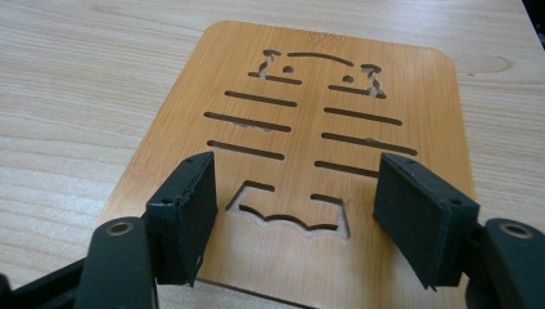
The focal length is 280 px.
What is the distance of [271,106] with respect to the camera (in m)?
0.12

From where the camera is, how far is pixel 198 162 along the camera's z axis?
0.267 ft

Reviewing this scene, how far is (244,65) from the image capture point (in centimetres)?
14.5

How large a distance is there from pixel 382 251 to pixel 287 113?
2.55 inches

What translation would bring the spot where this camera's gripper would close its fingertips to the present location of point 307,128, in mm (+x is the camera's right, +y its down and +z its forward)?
(6, -17, 2)

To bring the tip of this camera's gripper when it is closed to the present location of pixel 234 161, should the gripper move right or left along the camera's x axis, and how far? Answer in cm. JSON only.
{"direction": "left", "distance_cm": 2.3}

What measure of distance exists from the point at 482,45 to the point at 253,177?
16.1 cm

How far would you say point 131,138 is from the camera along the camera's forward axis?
129mm

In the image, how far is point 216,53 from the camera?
0.15m

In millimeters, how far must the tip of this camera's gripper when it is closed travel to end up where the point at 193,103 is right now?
57

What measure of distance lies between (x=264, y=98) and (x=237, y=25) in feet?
0.22

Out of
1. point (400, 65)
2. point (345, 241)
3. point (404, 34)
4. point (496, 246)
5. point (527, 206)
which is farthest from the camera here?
point (404, 34)

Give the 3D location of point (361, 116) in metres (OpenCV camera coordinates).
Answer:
(0.039, -0.017, 0.122)

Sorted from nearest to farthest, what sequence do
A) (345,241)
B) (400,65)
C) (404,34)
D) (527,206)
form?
(345,241)
(527,206)
(400,65)
(404,34)

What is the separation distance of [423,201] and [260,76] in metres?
0.10

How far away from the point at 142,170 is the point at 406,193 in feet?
0.34

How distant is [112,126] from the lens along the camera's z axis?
133 mm

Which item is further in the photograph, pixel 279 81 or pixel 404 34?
pixel 404 34

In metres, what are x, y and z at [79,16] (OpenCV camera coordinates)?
(-0.125, -0.089, 0.179)

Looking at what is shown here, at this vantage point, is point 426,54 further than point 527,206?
Yes

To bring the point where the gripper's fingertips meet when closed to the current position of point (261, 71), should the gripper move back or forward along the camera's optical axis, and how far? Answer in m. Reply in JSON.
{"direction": "forward", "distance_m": 0.030}

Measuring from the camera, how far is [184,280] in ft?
0.21

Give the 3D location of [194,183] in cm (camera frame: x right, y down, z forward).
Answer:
(-2.0, 0.7, 7.2)

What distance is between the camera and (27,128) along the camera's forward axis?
0.435ft

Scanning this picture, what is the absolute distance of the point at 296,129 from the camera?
0.374 ft

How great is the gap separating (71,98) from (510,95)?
0.739ft

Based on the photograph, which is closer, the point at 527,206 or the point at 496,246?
the point at 496,246
